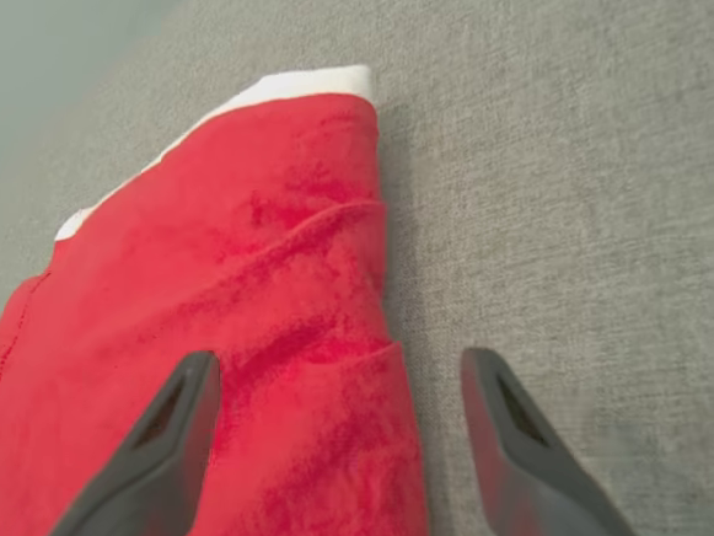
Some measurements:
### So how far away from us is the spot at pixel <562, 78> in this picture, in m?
0.167 m

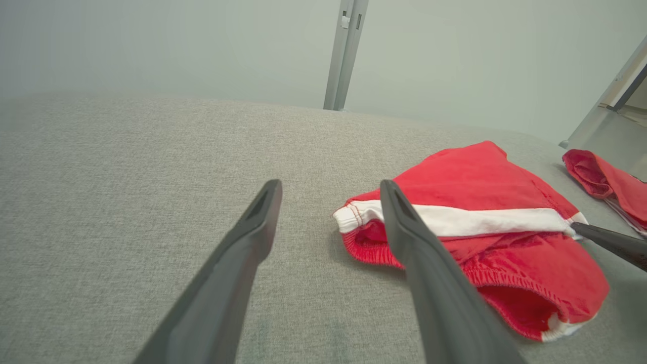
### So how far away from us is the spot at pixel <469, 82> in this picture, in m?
0.767 m

